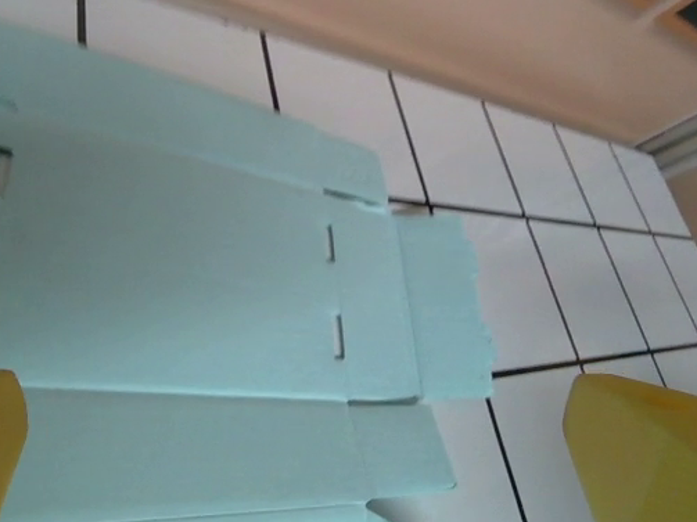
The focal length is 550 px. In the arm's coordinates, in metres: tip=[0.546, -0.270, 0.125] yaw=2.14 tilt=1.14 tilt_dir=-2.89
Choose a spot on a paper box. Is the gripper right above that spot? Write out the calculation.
Paper box: pixel (166, 266)
Spot straight below the gripper: (94, 470)
Gap right in the picture ≈ 0.014 m
Gap up in the picture ≈ 0.073 m
Picture right, in the arm's axes = (cos(yaw), sin(yaw)) = (cos(2.14), sin(2.14)) = (-0.539, 0.842)
Picture up, in the arm's axes = (-sin(yaw), cos(yaw)) = (-0.842, -0.539)
Move = gap right × picture right + gap up × picture up = 0.014 × (-0.539, 0.842) + 0.073 × (-0.842, -0.539) = (-0.069, -0.028) m
Goal = tip + move = (0.546, -0.270) + (-0.069, -0.028) = (0.477, -0.298) m
Length of the move = √((-0.069)² + (-0.028)²) = 0.074 m
Lined up (within 0.02 m)? 0.074 ≥ 0.02, so no
